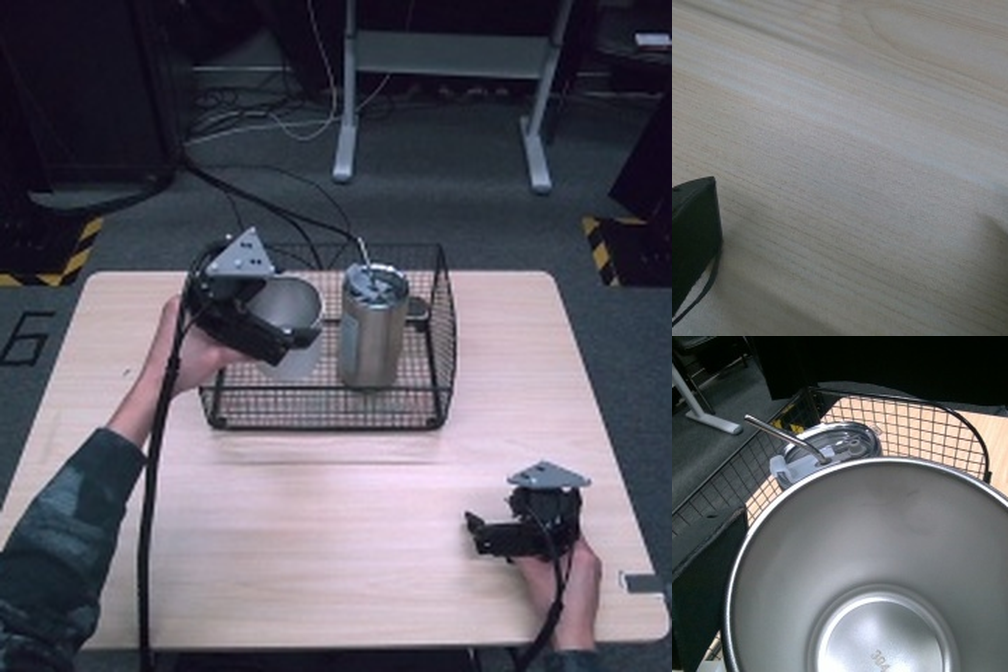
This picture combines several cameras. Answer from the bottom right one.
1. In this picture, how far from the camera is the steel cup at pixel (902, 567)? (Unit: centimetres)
11.0
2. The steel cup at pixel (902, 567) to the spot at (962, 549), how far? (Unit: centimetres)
2.4
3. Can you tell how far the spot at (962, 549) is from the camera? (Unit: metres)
0.096
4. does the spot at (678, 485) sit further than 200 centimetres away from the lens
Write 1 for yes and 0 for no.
0
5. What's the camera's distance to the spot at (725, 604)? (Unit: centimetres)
7.7
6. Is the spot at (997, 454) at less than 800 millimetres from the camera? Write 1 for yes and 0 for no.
1
